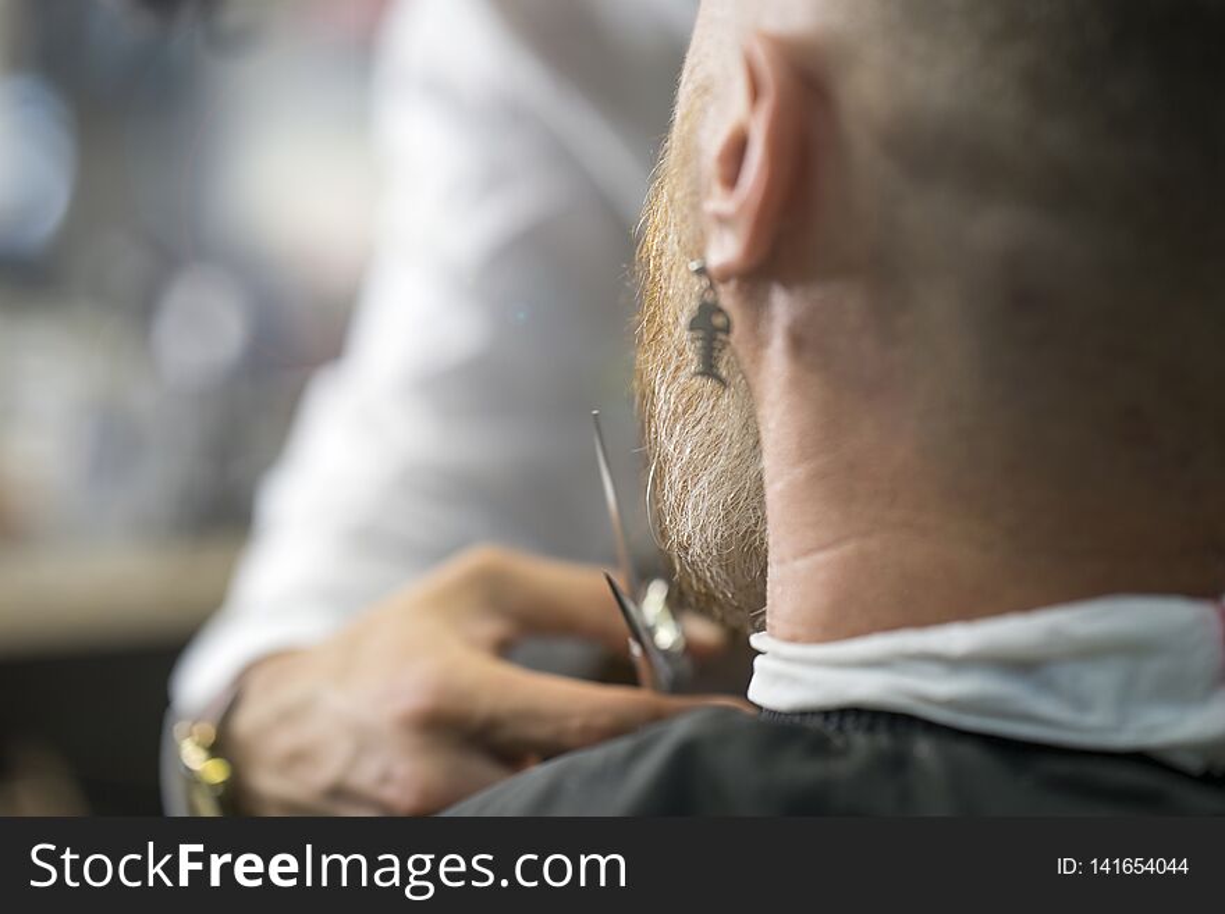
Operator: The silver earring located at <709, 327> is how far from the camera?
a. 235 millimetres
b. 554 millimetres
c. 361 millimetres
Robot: b. 554 millimetres
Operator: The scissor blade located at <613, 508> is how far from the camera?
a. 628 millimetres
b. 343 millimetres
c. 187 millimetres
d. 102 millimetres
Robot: a. 628 millimetres
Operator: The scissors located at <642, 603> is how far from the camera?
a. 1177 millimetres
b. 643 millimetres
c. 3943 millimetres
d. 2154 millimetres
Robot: b. 643 millimetres
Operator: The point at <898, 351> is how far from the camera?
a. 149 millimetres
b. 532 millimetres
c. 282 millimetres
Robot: b. 532 millimetres
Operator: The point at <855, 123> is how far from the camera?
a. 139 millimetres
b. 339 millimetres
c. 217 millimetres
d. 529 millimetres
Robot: d. 529 millimetres
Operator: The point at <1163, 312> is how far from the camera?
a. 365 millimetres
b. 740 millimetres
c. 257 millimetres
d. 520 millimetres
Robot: d. 520 millimetres
